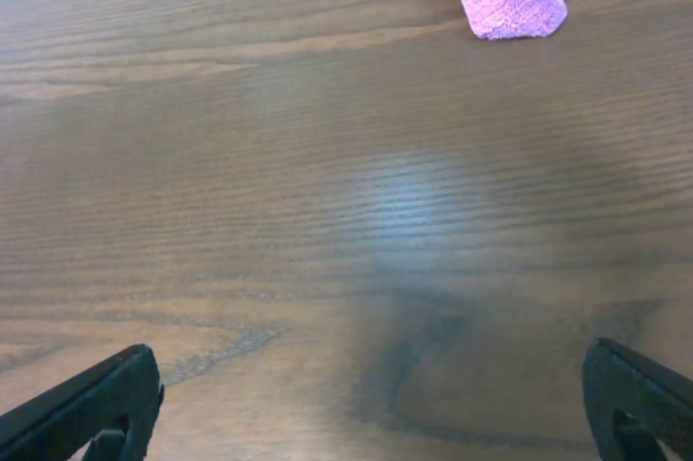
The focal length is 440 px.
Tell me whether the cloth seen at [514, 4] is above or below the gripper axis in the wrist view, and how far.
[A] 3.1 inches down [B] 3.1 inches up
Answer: [B]
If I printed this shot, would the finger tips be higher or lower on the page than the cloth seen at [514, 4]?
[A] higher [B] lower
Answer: [B]
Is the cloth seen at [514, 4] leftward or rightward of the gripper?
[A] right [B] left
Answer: [A]
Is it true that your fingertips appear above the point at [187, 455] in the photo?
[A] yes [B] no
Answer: [A]
